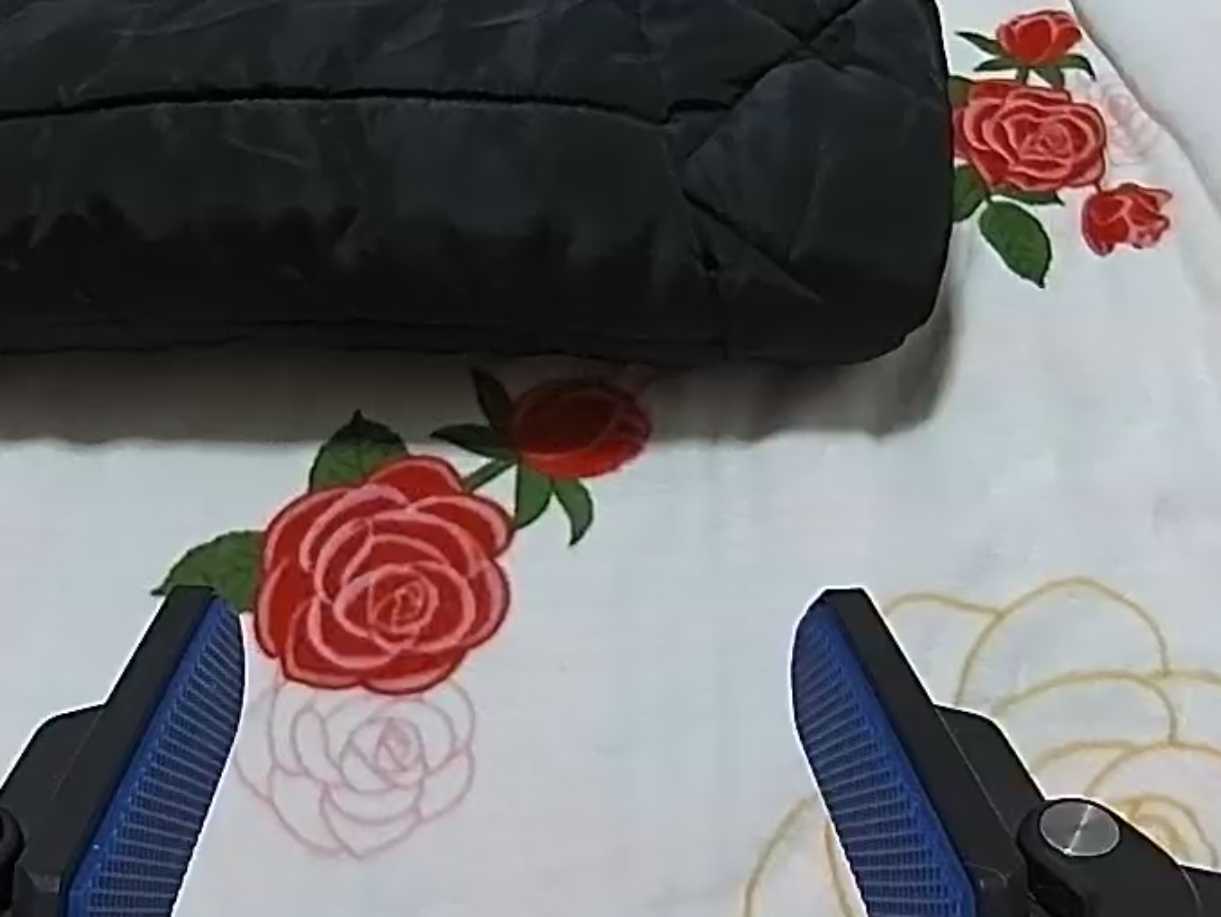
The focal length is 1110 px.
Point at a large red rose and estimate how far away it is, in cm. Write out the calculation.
Pixel: (384, 582)
Edge pixels: (262, 567), (506, 580)
Span in pixels = √((506 - 262)² + (580 - 567)²) = 244 px
Real span ≈ 8.3 cm
Distance = focal length × real span / span in pixels = 1110 × 8.3 / 244 = 37.8 cm
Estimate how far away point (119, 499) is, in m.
0.39
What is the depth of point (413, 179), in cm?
35.6
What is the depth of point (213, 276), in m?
0.37
